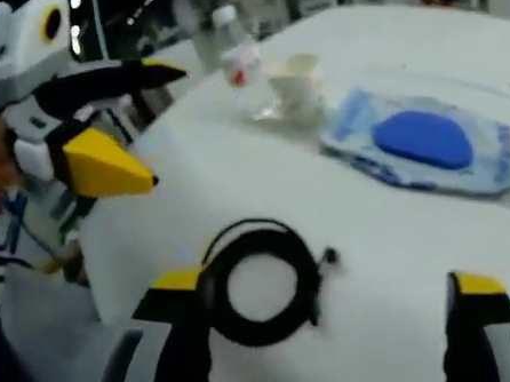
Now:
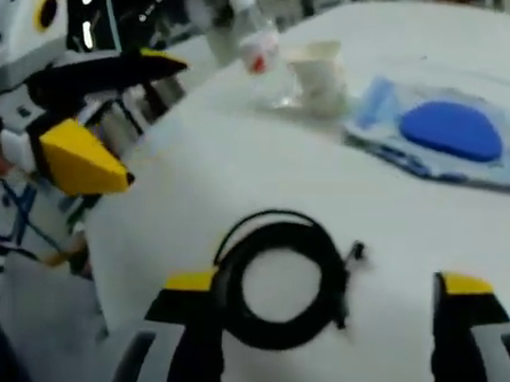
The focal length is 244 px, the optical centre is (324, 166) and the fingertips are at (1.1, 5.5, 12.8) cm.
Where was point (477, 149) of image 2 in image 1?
[448, 157]
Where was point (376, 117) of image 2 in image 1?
[351, 128]
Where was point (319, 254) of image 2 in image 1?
[295, 259]
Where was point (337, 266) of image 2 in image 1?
[311, 269]
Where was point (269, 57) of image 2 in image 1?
[249, 71]
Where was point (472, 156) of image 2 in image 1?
[443, 164]
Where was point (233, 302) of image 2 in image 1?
[219, 303]
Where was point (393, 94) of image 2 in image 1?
[369, 105]
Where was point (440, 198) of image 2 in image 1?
[411, 205]
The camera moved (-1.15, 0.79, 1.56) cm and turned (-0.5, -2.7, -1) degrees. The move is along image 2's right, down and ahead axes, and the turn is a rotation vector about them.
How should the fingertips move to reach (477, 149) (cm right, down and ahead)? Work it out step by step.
Same point in image 1: (448, 157)
Lens distortion: too large to triangulate
Depth by eye ≈ 19.3 cm
Right of the camera ≈ 14.2 cm
Down from the camera ≈ -1.6 cm
From the fingertips = (right, down, depth) - fingertips = (14.2, -1.6, 19.3) - (1.1, 5.5, 12.8) = (13.1, -7.1, 6.5) cm
Between the fingers? no
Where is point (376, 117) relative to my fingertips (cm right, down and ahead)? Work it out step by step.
Same point in image 1: (351, 128)
Lens distortion: small
Corrected for the turn = (351, 128) rotated by (0.5, 2.7, 1) degrees = (363, 126)
Parallax in x = 363 - 376 = -13 px
Pixels from centre = 363 - 324 = 39 px
Depth = (focal length × move right - pixels from centre × move ahead) / parallax = (244 × (-1.15) - 39 × 1.56) / (-13) = (-280.6 - 60.84) / (-13) = -341.44 / (-13) = 26.3 cm
Right of the camera ≈ 5.9 cm
Down from the camera ≈ -5.5 cm
From the fingertips = (right, down, depth) - fingertips = (5.9, -5.5, 26.3) - (1.1, 5.5, 12.8) = (4.8, -11.0, 13.5) cm
Between the fingers? no
